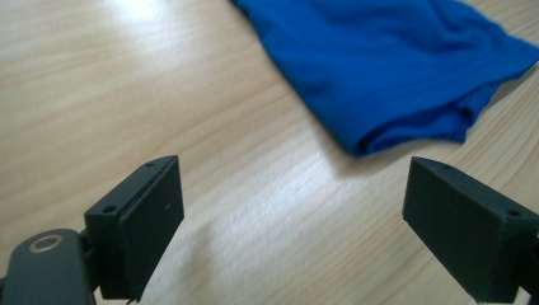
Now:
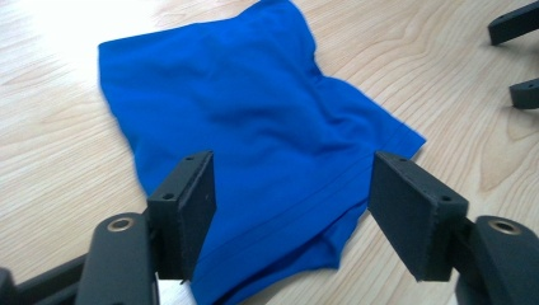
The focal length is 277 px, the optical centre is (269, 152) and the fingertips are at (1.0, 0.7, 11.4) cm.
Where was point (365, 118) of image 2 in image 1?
[482, 30]
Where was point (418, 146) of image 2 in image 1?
[533, 63]
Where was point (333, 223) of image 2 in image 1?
[467, 94]
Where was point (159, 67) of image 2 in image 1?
out of view
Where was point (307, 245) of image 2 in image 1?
[440, 111]
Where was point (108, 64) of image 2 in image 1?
out of view
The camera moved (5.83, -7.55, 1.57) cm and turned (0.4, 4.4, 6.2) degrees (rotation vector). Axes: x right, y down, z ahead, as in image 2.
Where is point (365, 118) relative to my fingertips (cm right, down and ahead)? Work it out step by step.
In image 1: (482, 30)
Lens distortion: small
Without the rotation = (482, 30) rotated by (-0.4, -4.4, -6.2) degrees = (436, 19)
Shift in y = 19 - 118 = -99 px
Pixels from centre = 19 - 152 = -133 px
Depth = (focal length * move down - pixels from centre * move ahead) / shift = (277 * (-7.55) - (-133) * 1.57) / (-99) = (-2091.35 - (-208.81)) / (-99) = -1882.54 / (-99) = 19.0 cm
Right of the camera = (x - centre x) * depth / focal length = (365 - 269) * 19.0 / 277 = 6.6 cm
Down from the camera = (y - centre y) * depth / focal length = (118 - 152) * 19.0 / 277 = -2.3 cm
Offset = (right, down, depth) - fingertips = (6.6, -2.3, 19.0) - (1.0, 0.7, 11.4) = (5.6, -3.0, 7.6) cm
Between the fingers? no
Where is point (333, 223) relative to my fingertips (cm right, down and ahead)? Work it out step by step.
In image 1: (467, 94)
Lens distortion: small
Without the rotation = (467, 94) rotated by (-0.4, -4.4, -6.2) degrees = (429, 80)
Shift in y = 80 - 223 = -143 px
Pixels from centre = 80 - 152 = -72 px
Depth = (focal length * move down - pixels from centre * move ahead) / shift = (277 * (-7.55) - (-72) * 1.57) / (-143) = (-2091.35 - (-113.04)) / (-143) = -1978.31 / (-143) = 13.8 cm
Right of the camera = (x - centre x) * depth / focal length = (333 - 269) * 13.8 / 277 = 3.2 cm
Down from the camera = (y - centre y) * depth / focal length = (223 - 152) * 13.8 / 277 = 3.5 cm
Offset = (right, down, depth) - fingertips = (3.2, 3.5, 13.8) - (1.0, 0.7, 11.4) = (2.2, 2.8, 2.4) cm
Between the fingers? no
